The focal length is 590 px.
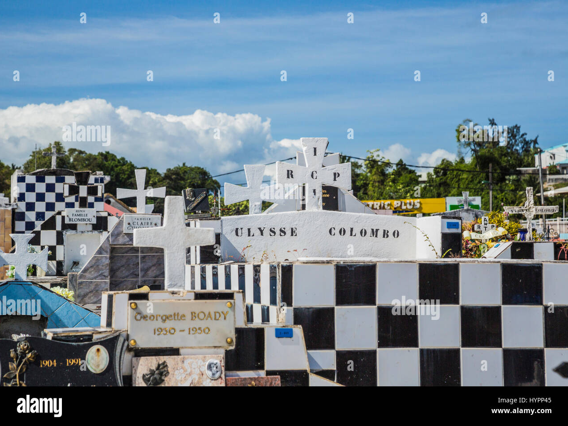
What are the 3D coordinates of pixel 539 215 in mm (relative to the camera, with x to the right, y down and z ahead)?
(20614, 198, 47648)

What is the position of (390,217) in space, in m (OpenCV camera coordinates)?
(1.56, 0.06, 8.65)

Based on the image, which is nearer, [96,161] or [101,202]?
[101,202]

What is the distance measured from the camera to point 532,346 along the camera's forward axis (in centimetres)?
517

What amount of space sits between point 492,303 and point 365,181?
189 feet

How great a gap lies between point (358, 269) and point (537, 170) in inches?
2465

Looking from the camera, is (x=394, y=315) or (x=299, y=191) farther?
(x=299, y=191)

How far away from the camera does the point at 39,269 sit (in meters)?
15.3

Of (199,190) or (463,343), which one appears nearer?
(463,343)

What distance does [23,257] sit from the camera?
33.6ft

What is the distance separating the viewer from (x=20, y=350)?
3993 mm

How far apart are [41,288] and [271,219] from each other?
307 cm

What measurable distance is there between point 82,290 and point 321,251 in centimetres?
584

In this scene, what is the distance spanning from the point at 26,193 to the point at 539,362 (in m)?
18.6

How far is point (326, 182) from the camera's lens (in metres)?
8.96

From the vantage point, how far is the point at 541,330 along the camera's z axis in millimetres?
5179

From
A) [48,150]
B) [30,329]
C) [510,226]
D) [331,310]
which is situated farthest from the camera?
[48,150]

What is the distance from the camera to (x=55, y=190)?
2019 centimetres

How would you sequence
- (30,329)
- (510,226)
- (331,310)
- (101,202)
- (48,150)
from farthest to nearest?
(48,150)
(101,202)
(510,226)
(30,329)
(331,310)

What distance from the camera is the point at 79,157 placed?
222ft

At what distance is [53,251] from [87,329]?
12155mm

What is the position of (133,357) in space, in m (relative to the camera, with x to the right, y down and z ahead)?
(-1.09, 1.05, 4.28)

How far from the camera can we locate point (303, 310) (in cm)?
500
